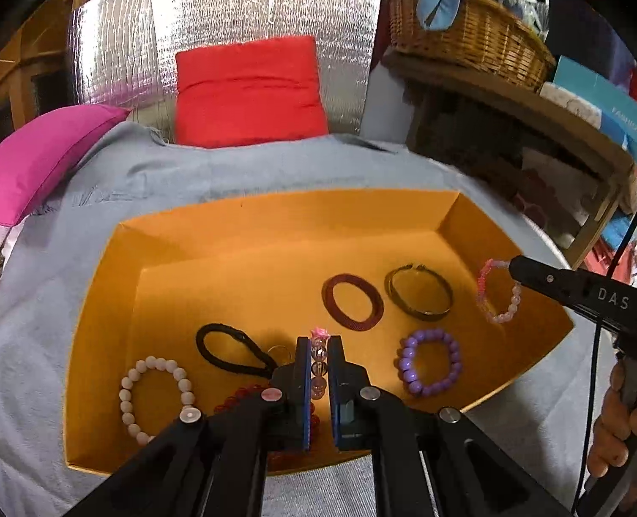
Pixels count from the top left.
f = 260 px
- Estimate the camera's range to the red cushion @ [249, 88].
1: 0.285 meters
2: 1.049 meters
3: 0.149 meters
4: 0.547 meters
- 4
- i need the depth for the orange open box @ [272, 223]
1: 0.403 meters
2: 0.231 meters
- 2
- Distance to point [446, 283] exceeds distance to point [358, 494] by how much?
1: 0.400 meters
2: 0.176 meters
3: 0.266 meters
4: 0.117 meters
- 4
- Find the distance between point [124, 199] and the camera.
1: 0.598 meters
2: 0.307 meters
- 2
- If I'm looking through this camera, how far away is point [378, 68]?
1: 0.713 meters
2: 5.783 meters
3: 2.879 meters
4: 1.433 meters
- 1
- What's the depth of point [398, 219] in this frame?
1: 0.269 meters
2: 0.504 meters
- 1
